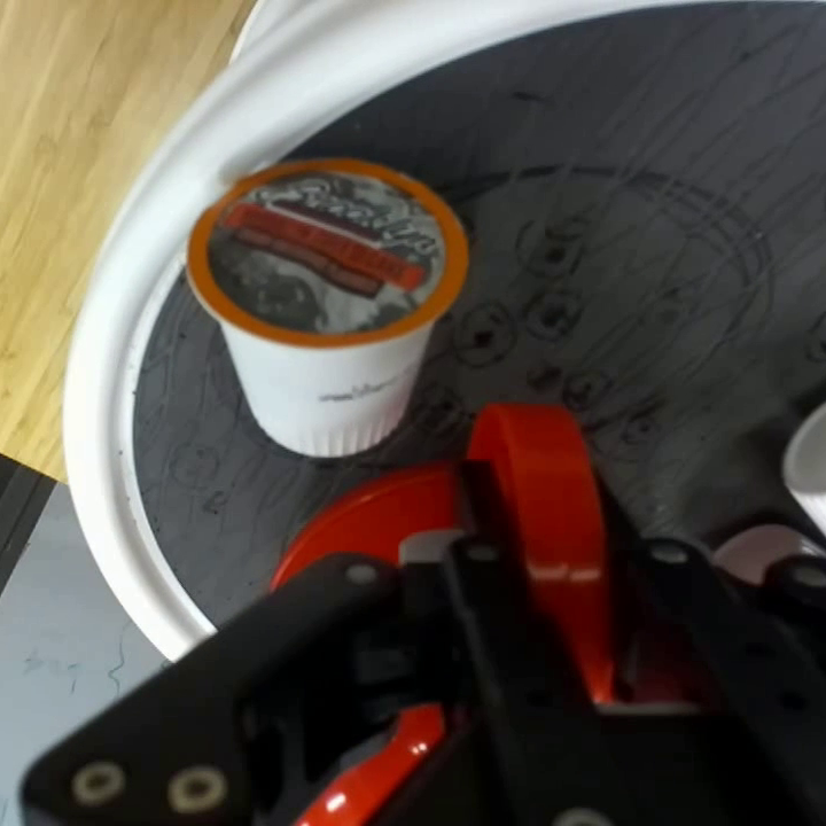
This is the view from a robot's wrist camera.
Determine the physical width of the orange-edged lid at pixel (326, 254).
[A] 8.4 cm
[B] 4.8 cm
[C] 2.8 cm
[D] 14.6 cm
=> [B]
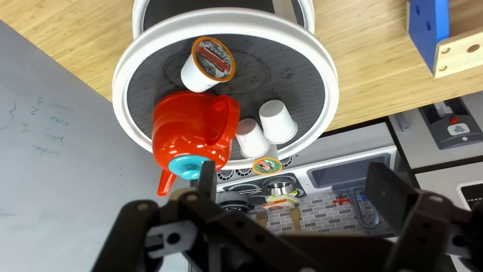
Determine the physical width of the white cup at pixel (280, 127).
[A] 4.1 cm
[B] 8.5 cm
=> [A]
